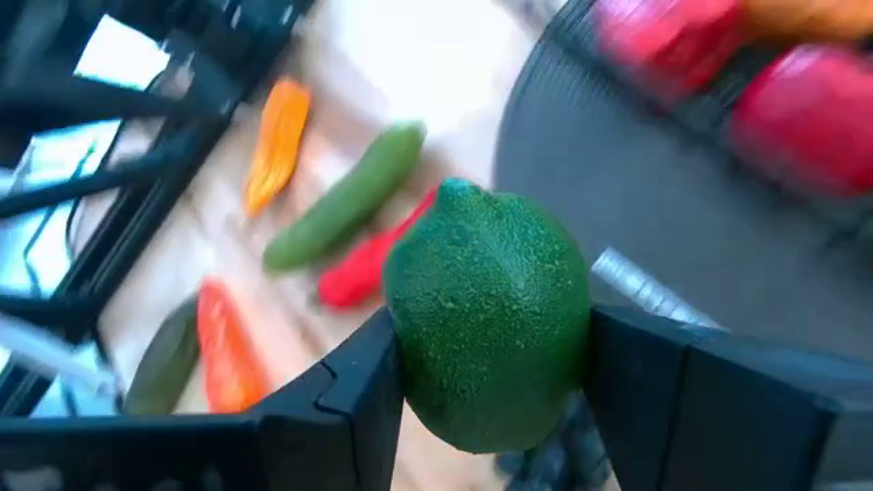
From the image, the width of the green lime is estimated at 0.04 m.
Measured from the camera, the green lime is 0.08 m away.
